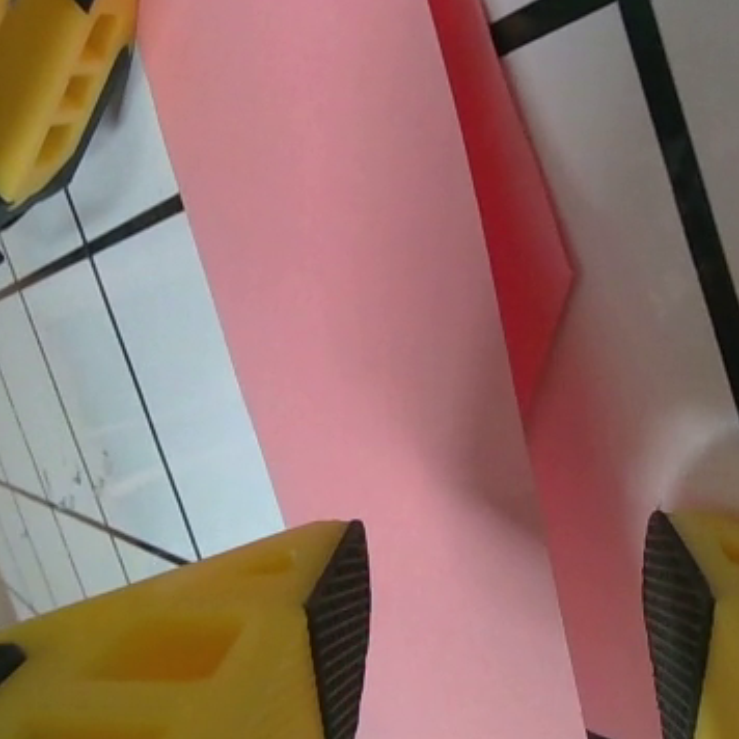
Horizontal and vertical move so the jaws point at the creased pink paper sheet located at (293,61)? Use millimeters. Digits only. Use signs: + is right and up.
Answer:
(-32, +43)
How far does the TCP still need to travel forward to reach the level of the creased pink paper sheet located at (293,61)? Use millimeters. Digits only.
Answer:
59
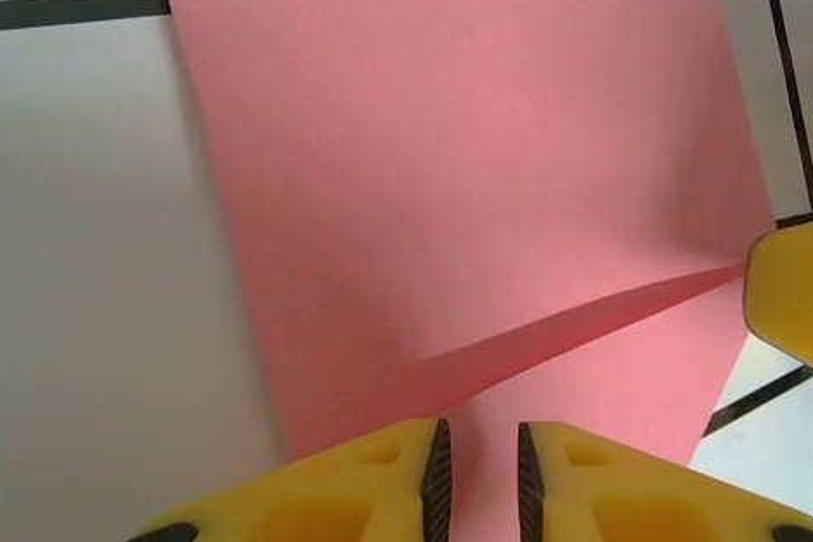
Horizontal and vertical move so the jaws point at the creased pink paper sheet located at (449,23)? Use millimeters. Digits only. Count right and up as positive.
Answer:
(-6, +46)
How far does the TCP still need to travel forward to reach the level of the creased pink paper sheet located at (449,23)? Use millimeters. Digits only.
Answer:
55
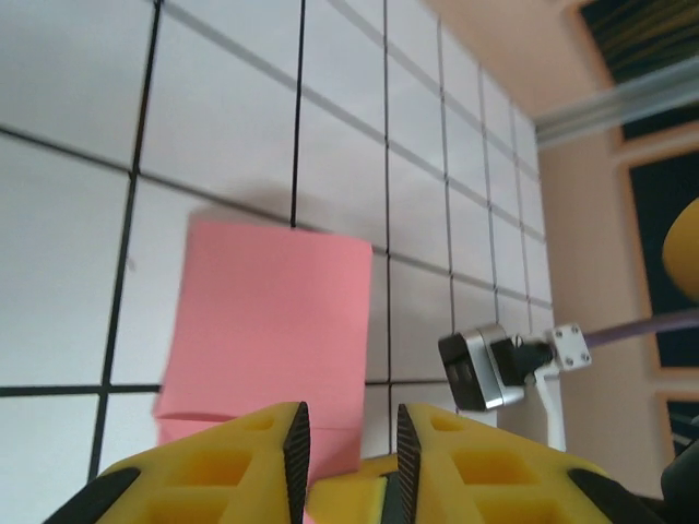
How far does the TCP still need to travel forward to reach the level of the pink sheet located at (273,310)? Use millimeters. Digits only.
Answer:
122
